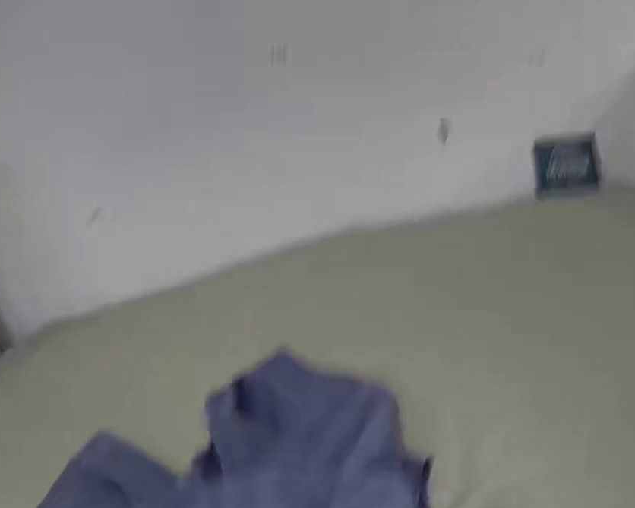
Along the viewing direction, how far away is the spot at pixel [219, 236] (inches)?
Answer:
47.0in.
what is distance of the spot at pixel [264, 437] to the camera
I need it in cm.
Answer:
38.0cm.
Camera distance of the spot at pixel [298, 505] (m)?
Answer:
0.283m.
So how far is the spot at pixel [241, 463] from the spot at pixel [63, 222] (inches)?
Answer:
46.8in.
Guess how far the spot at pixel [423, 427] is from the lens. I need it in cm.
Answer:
34.9cm.
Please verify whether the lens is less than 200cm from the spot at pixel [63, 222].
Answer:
Yes.
